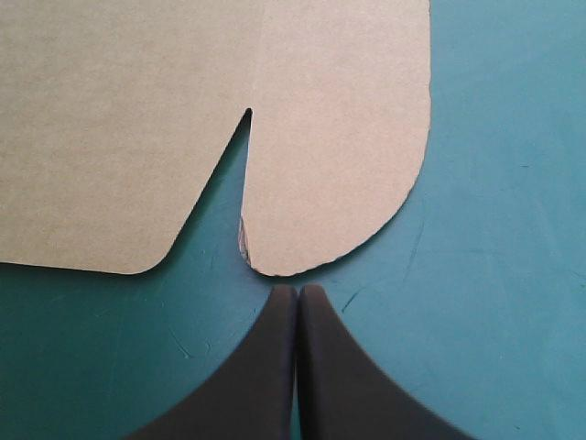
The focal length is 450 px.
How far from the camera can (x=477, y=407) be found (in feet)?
0.617

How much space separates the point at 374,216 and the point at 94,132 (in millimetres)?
161

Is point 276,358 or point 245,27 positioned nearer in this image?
point 276,358

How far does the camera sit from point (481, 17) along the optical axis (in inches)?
10.70

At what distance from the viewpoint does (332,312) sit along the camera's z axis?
10.2 centimetres

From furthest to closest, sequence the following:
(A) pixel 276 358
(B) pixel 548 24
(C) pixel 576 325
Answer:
1. (B) pixel 548 24
2. (C) pixel 576 325
3. (A) pixel 276 358

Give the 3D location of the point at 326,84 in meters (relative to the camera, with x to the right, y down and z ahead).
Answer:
(0.020, -0.066, 0.261)

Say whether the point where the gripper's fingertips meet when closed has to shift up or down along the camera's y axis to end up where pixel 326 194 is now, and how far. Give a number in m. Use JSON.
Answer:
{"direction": "up", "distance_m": 0.034}

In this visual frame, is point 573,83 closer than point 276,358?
No

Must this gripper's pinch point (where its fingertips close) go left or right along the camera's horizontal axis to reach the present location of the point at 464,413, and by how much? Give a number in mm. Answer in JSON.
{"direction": "right", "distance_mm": 69}

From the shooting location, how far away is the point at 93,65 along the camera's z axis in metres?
0.273

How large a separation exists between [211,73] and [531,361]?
0.220 meters

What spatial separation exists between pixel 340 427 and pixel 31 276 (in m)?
0.206

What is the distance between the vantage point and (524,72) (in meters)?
0.255

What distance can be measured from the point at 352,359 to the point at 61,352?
0.567 ft

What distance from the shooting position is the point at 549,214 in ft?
0.728

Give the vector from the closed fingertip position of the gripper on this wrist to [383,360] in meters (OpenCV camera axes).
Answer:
(0.038, 0.038, 0.075)

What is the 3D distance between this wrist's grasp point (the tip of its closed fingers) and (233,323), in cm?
9.2

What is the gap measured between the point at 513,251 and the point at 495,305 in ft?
0.092

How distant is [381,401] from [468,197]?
0.581 ft

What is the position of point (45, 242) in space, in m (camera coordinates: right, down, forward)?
(-0.123, 0.022, 0.228)

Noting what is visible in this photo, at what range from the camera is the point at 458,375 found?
7.62 inches

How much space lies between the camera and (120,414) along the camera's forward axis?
7.64 inches

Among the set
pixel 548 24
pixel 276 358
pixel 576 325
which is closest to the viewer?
pixel 276 358

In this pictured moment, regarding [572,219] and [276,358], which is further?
[572,219]

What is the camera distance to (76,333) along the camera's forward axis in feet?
0.684

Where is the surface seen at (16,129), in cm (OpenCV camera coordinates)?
(-15.5, -3.9, 25.7)
